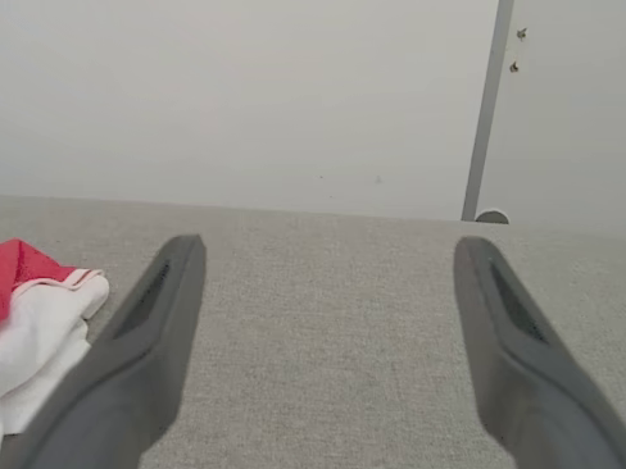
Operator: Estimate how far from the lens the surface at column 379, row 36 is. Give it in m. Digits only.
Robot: 0.612
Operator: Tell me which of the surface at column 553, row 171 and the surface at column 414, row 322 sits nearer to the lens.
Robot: surface at column 414, row 322
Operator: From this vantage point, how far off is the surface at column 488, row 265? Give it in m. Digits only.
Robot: 0.098
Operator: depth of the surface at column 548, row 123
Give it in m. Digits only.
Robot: 0.719
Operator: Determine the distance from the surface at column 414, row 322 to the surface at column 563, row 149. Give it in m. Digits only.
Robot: 0.457
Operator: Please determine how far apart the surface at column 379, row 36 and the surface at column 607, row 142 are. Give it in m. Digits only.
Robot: 0.315
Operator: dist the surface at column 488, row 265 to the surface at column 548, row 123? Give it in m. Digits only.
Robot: 0.680
